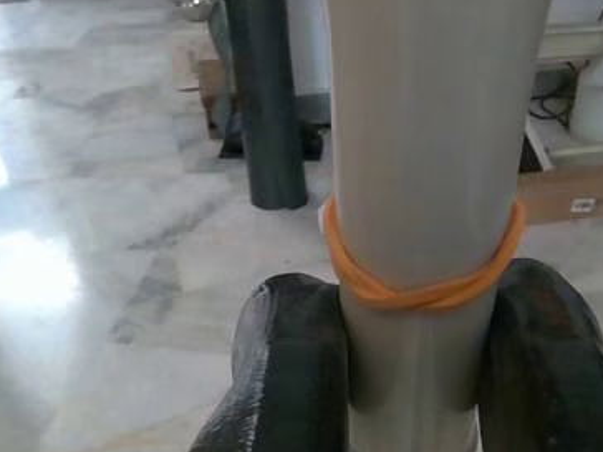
- what is distance of the spot at (207, 287) to the camera
In cm, please. Just the number.
= 128.8
- From where this photo was taken, how far away is the spot at (9, 361) in cm? Just the number.
= 115.8
- I want to know how far the spot at (136, 295) is from the spot at (9, 361). In cm, please. Just the number.
= 23.8
